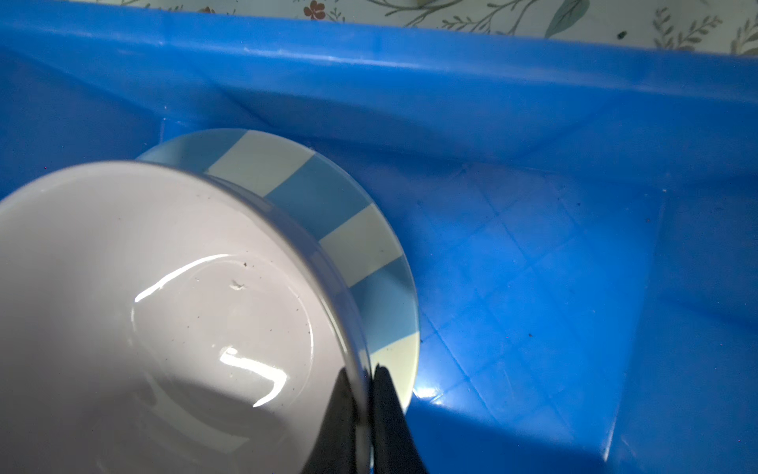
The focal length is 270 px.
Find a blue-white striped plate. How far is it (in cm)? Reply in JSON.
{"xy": [277, 168], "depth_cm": 13.9}
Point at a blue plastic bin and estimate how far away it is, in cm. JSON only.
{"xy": [585, 267], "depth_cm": 16.3}
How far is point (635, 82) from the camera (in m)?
0.074
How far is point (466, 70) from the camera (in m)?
0.079
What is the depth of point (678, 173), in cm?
13.0
